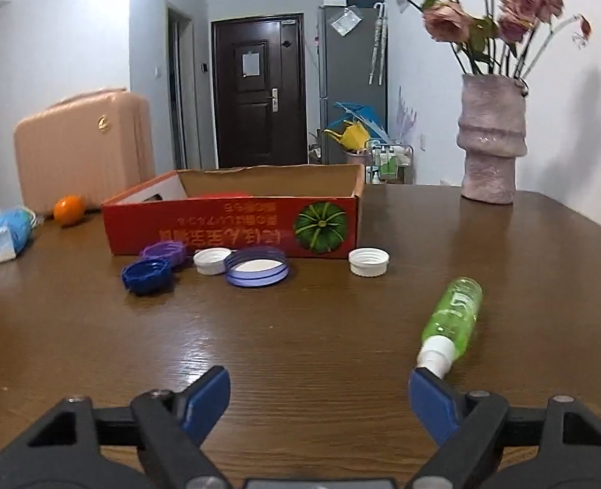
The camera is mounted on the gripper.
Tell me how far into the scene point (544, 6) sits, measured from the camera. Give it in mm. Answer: 436
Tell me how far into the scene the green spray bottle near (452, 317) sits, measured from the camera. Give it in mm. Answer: 243
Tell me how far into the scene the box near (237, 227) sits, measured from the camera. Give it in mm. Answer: 422
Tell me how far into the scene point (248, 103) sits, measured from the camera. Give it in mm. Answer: 4649
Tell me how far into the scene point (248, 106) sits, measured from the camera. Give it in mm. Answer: 4659
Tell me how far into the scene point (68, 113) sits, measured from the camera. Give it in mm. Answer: 627
